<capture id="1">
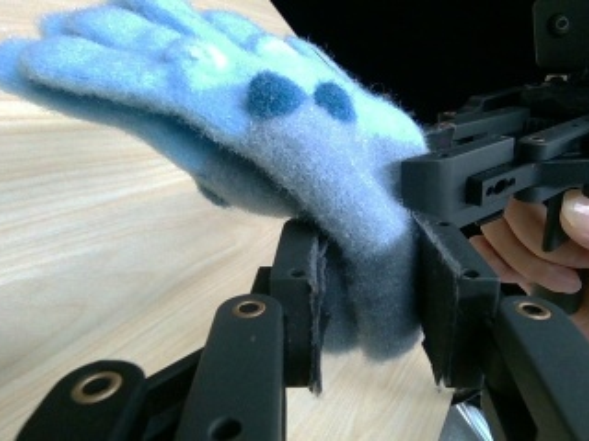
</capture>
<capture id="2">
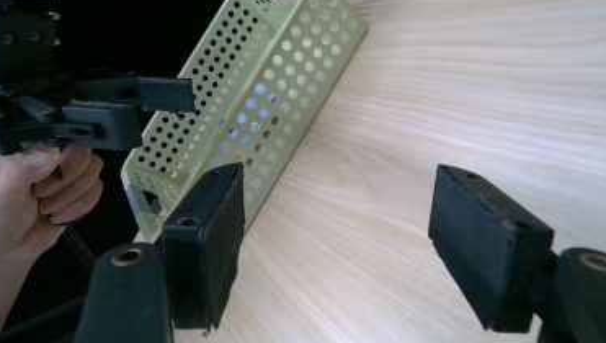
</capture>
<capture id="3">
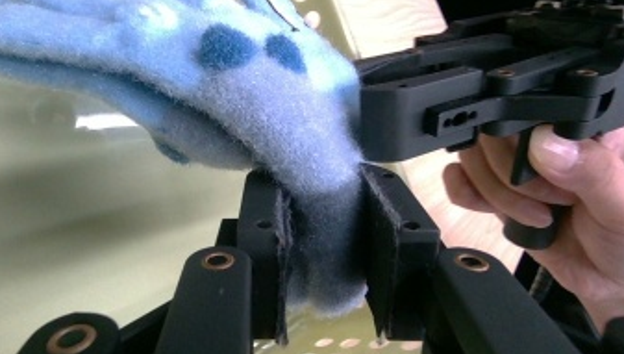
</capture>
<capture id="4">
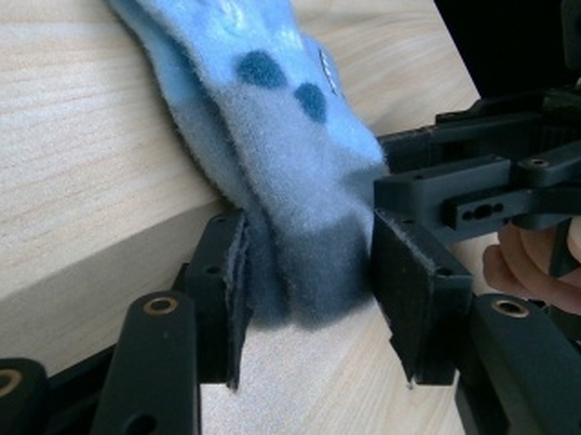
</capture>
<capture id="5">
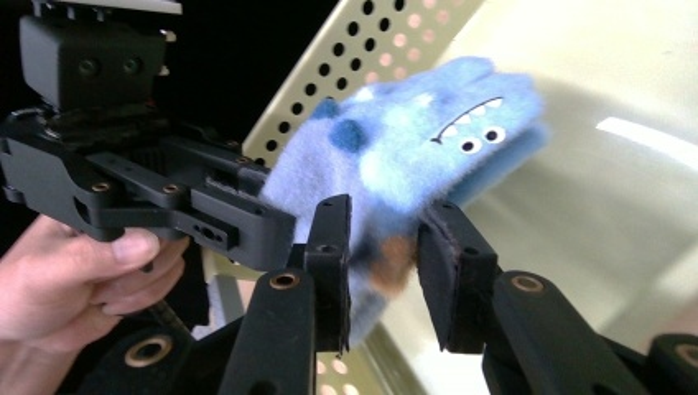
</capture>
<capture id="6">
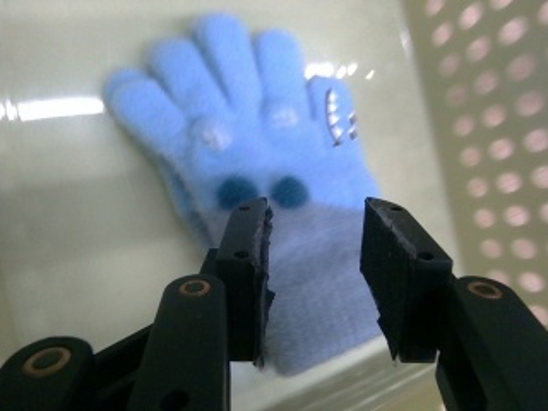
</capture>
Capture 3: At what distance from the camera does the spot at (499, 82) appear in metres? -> Estimated at 0.134m.
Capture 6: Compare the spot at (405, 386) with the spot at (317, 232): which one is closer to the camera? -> The spot at (317, 232), I think.
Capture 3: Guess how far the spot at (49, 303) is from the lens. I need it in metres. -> Around 0.138m.
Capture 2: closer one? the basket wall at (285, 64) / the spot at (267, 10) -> Going with the basket wall at (285, 64).
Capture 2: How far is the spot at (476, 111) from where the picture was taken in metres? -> 0.232m from the camera.
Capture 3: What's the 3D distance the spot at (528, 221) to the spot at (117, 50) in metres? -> Looks like 0.200m.
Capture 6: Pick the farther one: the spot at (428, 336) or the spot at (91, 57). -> The spot at (91, 57), by depth.
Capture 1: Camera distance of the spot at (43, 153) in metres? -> The spot at (43, 153) sits about 0.248m away.
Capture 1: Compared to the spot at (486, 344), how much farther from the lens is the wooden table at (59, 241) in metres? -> The wooden table at (59, 241) is farther by 0.159m.
